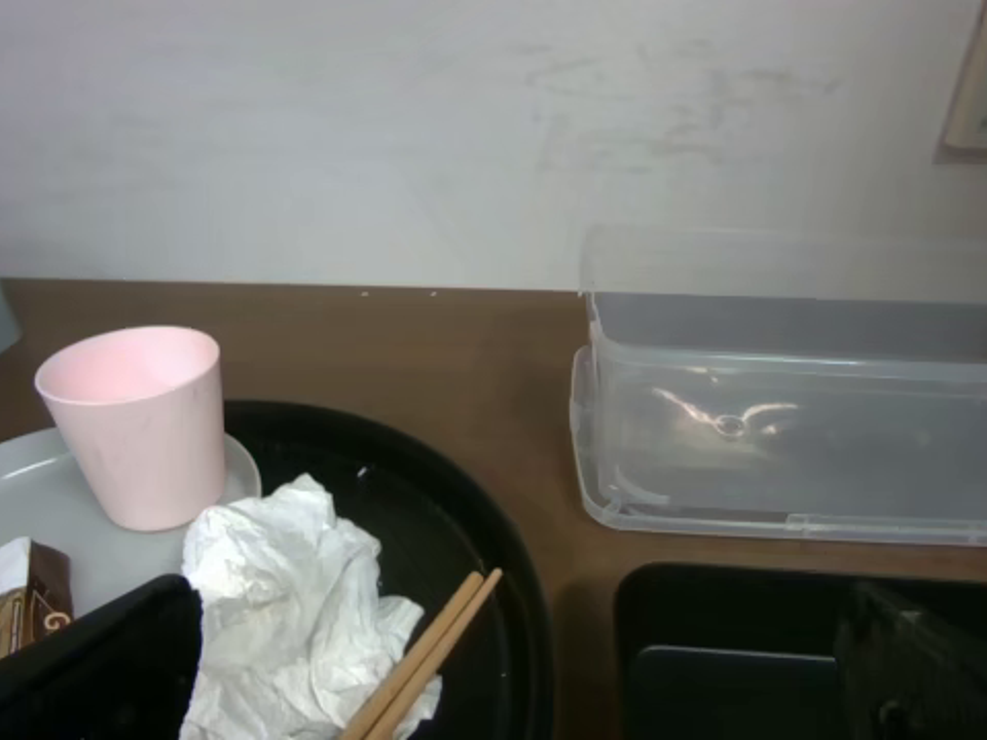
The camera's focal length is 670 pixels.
### If someone crossed the pink cup at (101,383) over to the gripper's opposite side, would it move left or right as seen by the camera?
right

### Is it true that the pink cup at (101,383) is anywhere but the left half of the image?
no

